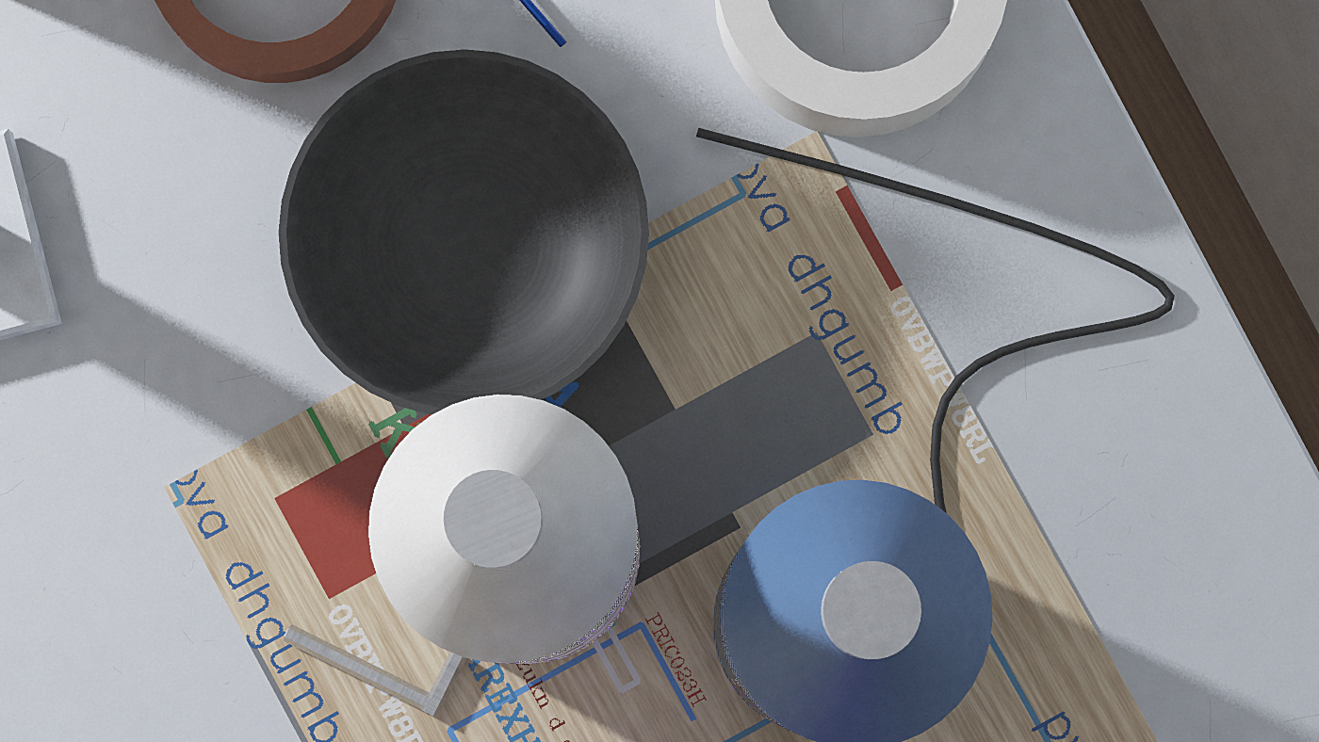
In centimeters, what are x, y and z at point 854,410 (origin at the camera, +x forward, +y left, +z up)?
(144.1, -7.7, -1.5)

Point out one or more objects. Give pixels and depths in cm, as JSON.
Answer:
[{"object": "bowl", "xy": [463, 231], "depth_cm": 144.2}, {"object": "hex key", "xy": [379, 675], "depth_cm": 142.6}]

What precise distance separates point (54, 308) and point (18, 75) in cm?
9.6

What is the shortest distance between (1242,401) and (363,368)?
1.129 ft

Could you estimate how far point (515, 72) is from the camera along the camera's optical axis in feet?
4.640

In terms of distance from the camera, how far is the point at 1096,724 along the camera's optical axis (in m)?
1.431

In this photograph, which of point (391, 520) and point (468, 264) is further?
point (468, 264)

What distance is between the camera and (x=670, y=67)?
4.766 feet

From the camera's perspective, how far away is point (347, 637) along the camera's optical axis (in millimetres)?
1433

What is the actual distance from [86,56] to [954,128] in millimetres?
344

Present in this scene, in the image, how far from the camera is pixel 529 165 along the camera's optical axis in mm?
1443

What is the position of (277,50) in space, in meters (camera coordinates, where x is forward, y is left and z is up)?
(1.429, 0.149, 0.125)

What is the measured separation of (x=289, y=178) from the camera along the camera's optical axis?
1.401 m

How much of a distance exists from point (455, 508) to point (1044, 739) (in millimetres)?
384

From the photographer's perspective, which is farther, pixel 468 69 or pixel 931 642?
pixel 468 69

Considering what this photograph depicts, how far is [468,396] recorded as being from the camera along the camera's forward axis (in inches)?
55.70

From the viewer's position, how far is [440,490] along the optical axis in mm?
1162
